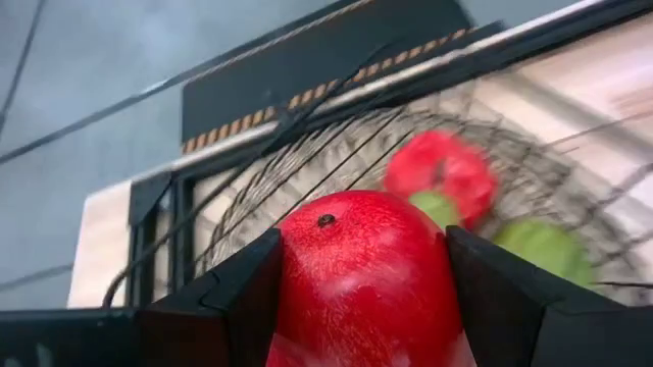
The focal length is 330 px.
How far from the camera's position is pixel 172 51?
2.113m

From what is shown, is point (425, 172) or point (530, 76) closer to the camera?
point (425, 172)

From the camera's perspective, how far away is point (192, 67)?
1.967 metres

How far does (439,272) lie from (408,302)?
0.014 metres

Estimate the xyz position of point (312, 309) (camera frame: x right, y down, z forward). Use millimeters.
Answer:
(-4, 32, 86)

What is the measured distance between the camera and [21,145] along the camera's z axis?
2244 millimetres

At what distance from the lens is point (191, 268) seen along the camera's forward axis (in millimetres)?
354

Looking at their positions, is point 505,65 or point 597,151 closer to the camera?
point 597,151

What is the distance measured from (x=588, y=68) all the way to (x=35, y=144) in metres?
2.929

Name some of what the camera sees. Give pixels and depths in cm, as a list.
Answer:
- red apple (363,275): 8.6 cm

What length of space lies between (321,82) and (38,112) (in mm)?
2224

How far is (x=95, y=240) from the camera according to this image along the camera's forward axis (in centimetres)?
42.3

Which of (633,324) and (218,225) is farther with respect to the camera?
(218,225)

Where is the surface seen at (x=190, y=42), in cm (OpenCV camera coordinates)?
(-88.6, -91.9, 208.4)

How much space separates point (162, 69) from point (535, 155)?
2265 mm

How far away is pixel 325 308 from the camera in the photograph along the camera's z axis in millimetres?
85

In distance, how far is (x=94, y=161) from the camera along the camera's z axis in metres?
1.907

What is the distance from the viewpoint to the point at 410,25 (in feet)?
4.929
